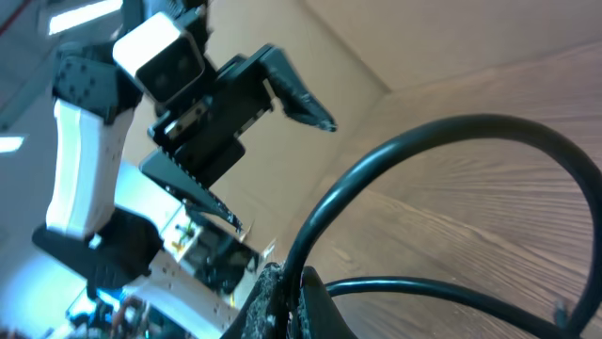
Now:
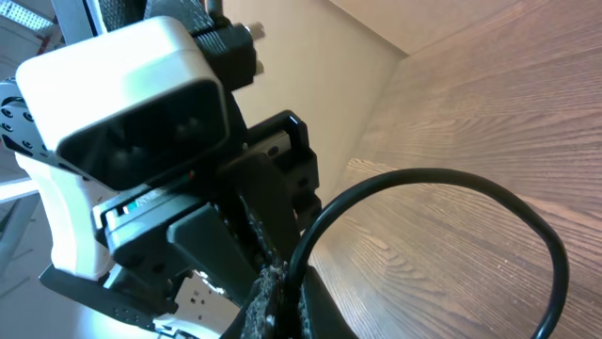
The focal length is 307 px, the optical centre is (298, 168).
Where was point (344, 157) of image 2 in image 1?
[319, 174]
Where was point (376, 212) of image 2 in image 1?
[344, 227]
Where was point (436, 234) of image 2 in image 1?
[398, 251]
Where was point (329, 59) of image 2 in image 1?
[322, 81]
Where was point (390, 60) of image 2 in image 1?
[376, 93]
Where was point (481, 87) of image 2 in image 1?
hidden
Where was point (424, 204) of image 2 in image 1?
[390, 225]
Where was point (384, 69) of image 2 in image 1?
[369, 100]
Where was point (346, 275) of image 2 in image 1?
hidden
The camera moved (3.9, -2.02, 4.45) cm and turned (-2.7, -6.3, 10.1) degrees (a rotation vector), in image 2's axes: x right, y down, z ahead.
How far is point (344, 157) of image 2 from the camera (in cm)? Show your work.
In image 1: (319, 174)
Lens distortion: small
With the camera's turn undone = (319, 174) rotated by (2.7, 6.3, -10.1) degrees = (353, 153)
Shift in x = 353 - 344 = 9 px, too small to triangulate
Estimated depth ≈ 111.7 cm
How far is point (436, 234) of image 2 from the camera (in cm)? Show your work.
In image 1: (398, 251)
Lens distortion: small
With the camera's turn undone = (398, 251) rotated by (2.7, 6.3, -10.1) degrees = (448, 217)
Shift in y = 217 - 234 = -17 px
Pixels from centre = 217 - 168 = 49 px
Depth = (focal length × move down - pixels from centre × move ahead) / shift = (307 × (-2.02) - 49 × 4.45) / (-17) = (-620.14 - 218.05) / (-17) = -838.19 / (-17) = 49.3 cm
